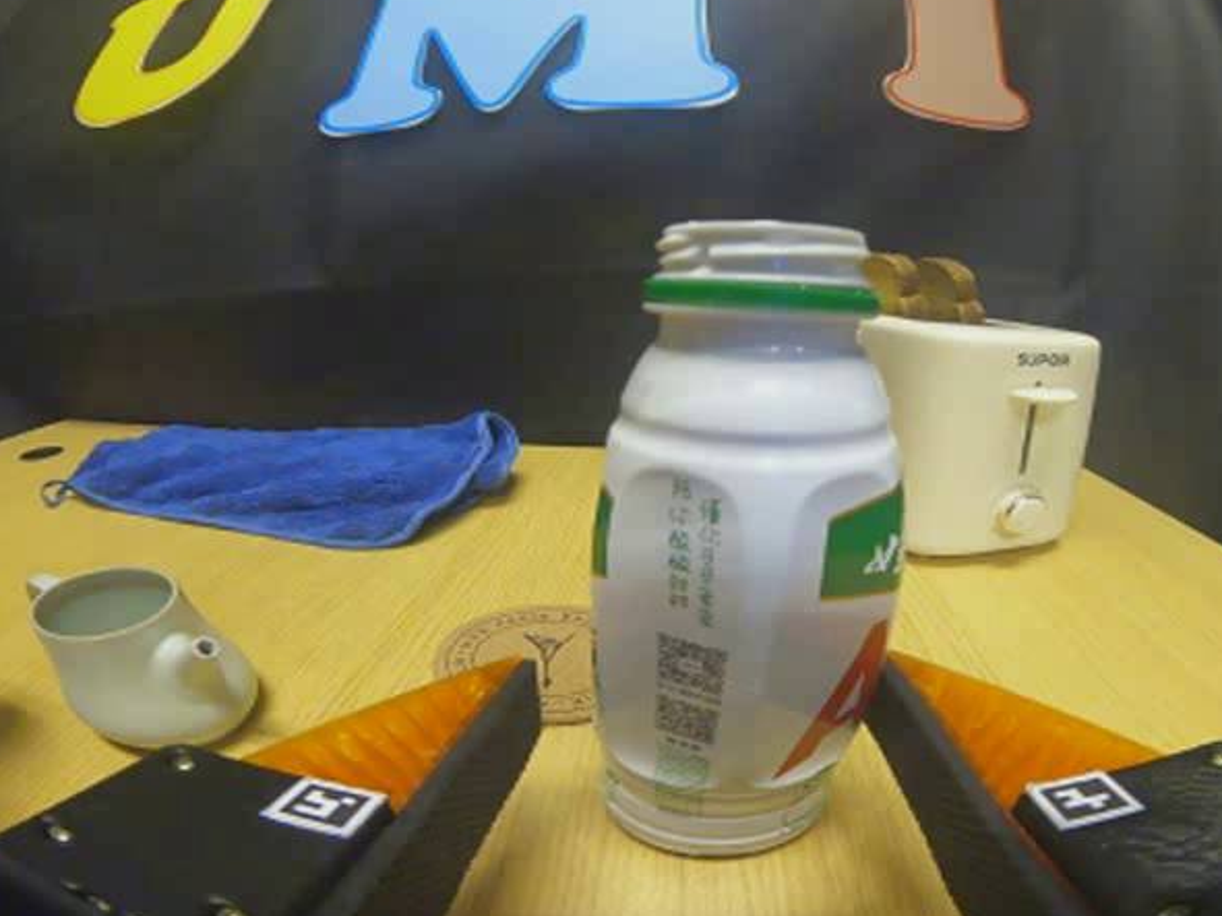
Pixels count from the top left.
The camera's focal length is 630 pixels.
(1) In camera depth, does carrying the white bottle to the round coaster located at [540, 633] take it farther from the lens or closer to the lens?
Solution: farther
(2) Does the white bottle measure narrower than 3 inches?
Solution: yes
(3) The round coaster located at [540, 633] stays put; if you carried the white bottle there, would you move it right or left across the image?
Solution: left
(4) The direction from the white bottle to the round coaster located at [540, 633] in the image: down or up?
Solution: down
